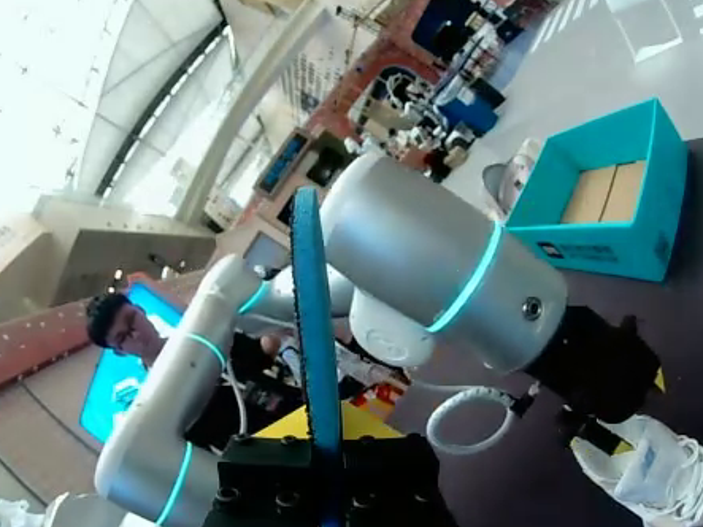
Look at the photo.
### What is the true 3D distance from point (x=53, y=246) to point (x=475, y=61) in feet? Reply in plain English.
27 feet

### At what distance from the camera does point (x=64, y=123) appear in feet? Reply in plain English.
Somewhere near 13 feet.

### Depth ordering question: point (x=161, y=73) in front of point (x=560, y=167) relative to the camera? (yes/no)
no

### Distance from camera: which is greater, point (x=560, y=478) or point (x=475, y=61)? Reply in plain English.
Point (x=475, y=61), I'd say.

### how far between point (x=161, y=73) and point (x=560, y=167)
Use feet. Reply in plain English.
Best guess: 25 feet.

### Assess if point (x=499, y=64) is at a larger distance from the camera than point (x=53, y=246). (yes/no)
yes

